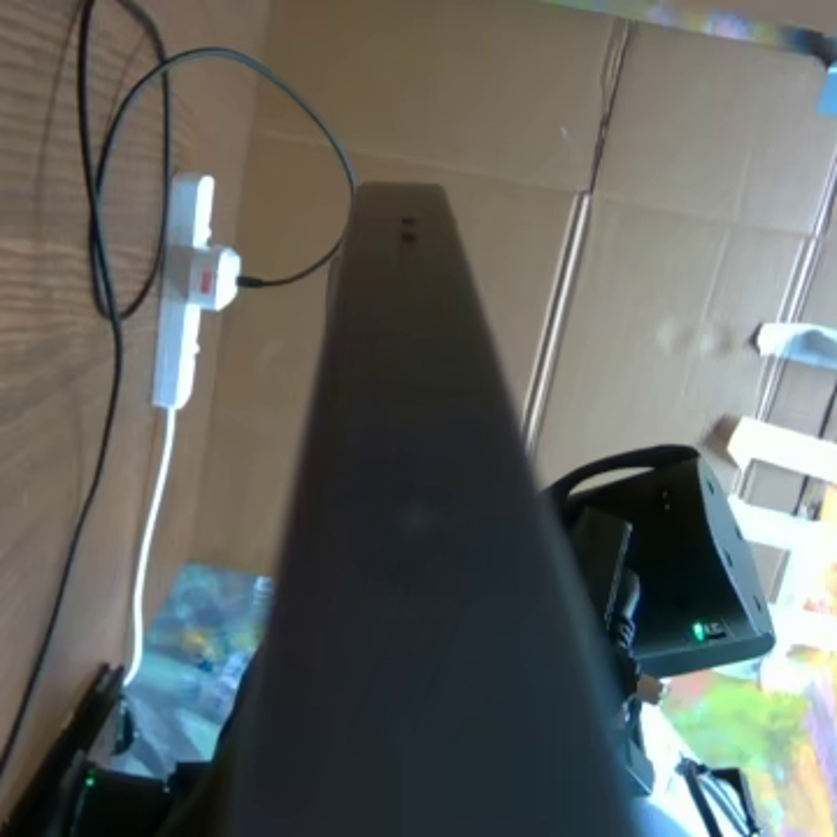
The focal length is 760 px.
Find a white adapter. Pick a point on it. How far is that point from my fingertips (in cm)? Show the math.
Where the fingertips would meet: at (323, 687), depth ~ 9.5 cm
White adapter: at (201, 266), depth ~ 62.9 cm
Forward = object depth - fingertip depth = 62.9 - 9.5 = 53.4 cm
Right of the fingertips ~ -10.7 cm
Down from the fingertips ~ -16.2 cm
Straight-line distance = sqrt(forward**2 + right**2 + down**2) = sqrt(53.4**2 + (-10.7)**2 + (-16.2)**2) = 56.8 cm
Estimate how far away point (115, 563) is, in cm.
64.6
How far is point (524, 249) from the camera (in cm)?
99.2
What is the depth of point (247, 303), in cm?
102.0
